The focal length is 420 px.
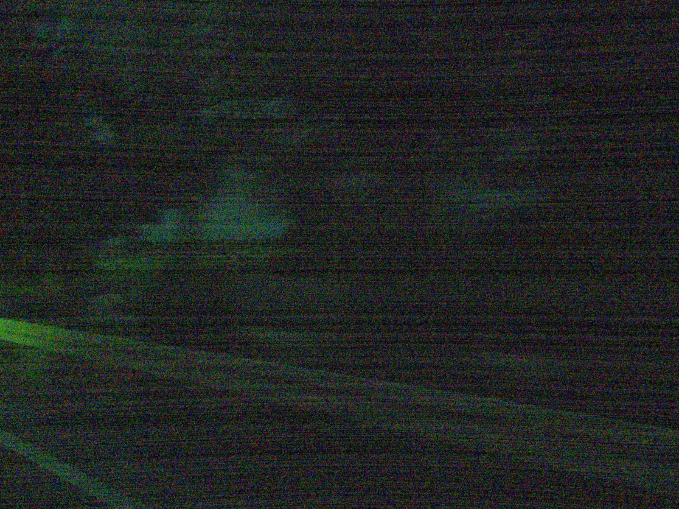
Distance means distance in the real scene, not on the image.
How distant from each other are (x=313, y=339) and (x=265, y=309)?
439 cm

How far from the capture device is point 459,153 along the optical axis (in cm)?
471

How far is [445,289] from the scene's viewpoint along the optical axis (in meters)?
4.84

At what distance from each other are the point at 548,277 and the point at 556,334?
722 millimetres

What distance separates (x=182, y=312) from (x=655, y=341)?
7.24 meters

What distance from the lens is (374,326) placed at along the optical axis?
497 centimetres

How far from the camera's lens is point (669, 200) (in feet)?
11.7

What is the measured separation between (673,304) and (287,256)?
1552 inches

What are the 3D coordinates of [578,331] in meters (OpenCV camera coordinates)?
(2.48, 0.76, 4.15)

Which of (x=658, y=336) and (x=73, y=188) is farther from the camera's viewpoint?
(x=73, y=188)

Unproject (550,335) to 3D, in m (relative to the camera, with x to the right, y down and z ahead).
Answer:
(2.32, 0.86, 4.42)

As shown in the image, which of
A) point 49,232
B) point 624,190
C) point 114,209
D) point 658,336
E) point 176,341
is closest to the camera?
point 658,336

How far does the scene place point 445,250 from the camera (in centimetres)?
499

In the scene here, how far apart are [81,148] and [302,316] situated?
873cm

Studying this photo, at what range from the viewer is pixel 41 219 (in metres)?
13.6

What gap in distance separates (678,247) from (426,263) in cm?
250

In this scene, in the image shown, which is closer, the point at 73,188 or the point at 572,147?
the point at 572,147

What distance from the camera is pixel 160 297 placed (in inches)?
332

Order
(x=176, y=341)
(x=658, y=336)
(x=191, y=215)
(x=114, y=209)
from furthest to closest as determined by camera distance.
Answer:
(x=114, y=209) > (x=191, y=215) > (x=176, y=341) > (x=658, y=336)

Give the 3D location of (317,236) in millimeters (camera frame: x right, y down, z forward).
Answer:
(-326, -266, 6420)

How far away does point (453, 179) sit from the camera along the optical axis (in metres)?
4.83

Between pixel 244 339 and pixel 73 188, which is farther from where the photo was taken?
pixel 73 188

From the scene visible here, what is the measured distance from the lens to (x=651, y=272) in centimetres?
353
